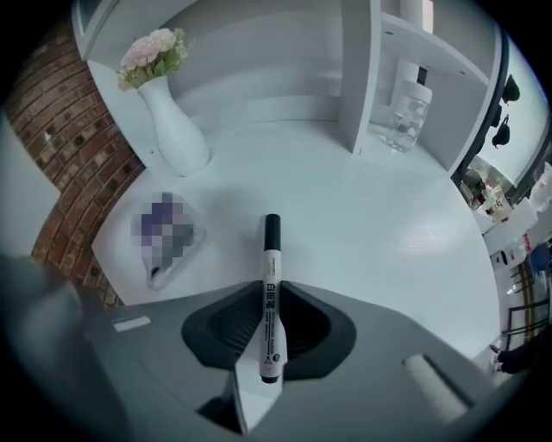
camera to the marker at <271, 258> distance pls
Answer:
around 11.2 centimeters
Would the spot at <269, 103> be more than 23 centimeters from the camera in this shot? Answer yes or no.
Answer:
yes
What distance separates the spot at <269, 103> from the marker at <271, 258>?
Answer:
around 46.6 centimeters
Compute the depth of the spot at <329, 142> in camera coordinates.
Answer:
around 25.2 centimeters
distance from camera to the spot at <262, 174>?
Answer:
around 21.0 centimeters
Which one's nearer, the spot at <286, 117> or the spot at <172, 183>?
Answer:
the spot at <172, 183>
